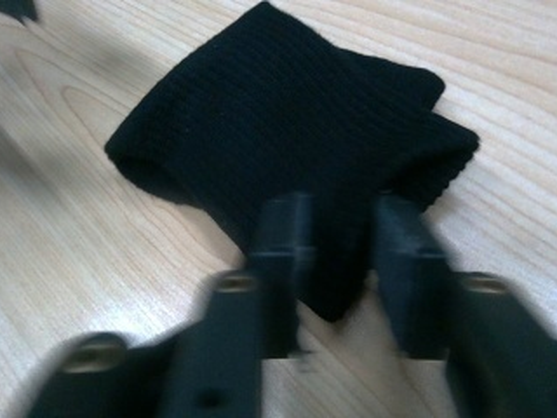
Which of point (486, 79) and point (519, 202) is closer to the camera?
point (519, 202)

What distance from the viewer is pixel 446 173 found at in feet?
0.319

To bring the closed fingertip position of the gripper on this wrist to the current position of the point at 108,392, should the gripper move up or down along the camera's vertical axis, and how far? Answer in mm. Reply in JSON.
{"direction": "down", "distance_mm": 17}

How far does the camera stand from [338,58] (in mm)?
122

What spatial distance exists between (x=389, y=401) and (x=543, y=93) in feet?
0.403

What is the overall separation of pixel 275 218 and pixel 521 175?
90mm

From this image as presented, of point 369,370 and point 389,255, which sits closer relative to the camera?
point 389,255

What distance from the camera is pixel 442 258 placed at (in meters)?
0.069

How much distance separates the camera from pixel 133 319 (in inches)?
4.91

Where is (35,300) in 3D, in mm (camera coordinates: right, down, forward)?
(-84, 32, 135)

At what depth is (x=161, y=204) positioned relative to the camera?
5.53 inches

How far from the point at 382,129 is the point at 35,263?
0.130 m

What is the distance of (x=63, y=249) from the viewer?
142mm

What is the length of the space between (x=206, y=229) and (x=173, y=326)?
3.5 cm

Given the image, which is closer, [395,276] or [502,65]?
[395,276]

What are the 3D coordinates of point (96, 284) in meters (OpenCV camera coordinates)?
(-0.062, 0.026, 0.133)

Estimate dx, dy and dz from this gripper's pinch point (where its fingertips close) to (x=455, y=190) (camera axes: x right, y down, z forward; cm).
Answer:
(4.4, -1.5, 1.2)

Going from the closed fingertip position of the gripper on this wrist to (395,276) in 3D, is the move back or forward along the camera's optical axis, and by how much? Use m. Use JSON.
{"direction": "back", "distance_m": 0.034}

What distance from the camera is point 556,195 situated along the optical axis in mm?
116

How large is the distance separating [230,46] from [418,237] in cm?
9.4

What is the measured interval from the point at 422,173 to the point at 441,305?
0.129 ft

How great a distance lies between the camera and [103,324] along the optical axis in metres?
0.126

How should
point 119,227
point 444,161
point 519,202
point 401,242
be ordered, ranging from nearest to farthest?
point 401,242 → point 444,161 → point 519,202 → point 119,227

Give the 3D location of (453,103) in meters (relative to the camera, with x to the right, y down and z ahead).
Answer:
(0.067, -0.040, 0.141)

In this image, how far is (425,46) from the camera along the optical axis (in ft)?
0.515

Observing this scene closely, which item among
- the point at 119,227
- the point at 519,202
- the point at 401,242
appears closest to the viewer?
the point at 401,242

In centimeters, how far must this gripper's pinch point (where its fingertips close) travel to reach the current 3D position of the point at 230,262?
3.2
